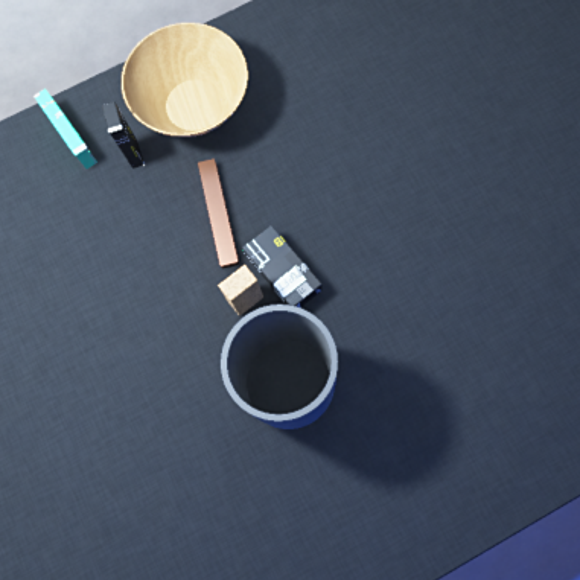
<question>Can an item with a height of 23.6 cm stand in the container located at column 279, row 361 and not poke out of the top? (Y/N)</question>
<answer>N</answer>
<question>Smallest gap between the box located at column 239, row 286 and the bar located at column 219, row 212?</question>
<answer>2.5 cm</answer>
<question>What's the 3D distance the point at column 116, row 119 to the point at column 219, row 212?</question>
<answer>13.7 cm</answer>
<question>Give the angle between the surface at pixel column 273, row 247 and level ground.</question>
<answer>0 deg</answer>
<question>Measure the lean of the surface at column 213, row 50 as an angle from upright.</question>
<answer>30 deg</answer>
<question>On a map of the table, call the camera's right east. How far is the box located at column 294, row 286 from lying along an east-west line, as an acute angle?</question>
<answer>51 deg</answer>
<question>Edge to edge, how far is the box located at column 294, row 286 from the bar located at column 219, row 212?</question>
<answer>0.8 cm</answer>
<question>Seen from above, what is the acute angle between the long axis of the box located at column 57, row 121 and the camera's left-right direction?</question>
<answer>55 deg</answer>
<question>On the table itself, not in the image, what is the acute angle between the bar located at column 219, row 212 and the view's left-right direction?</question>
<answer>77 deg</answer>
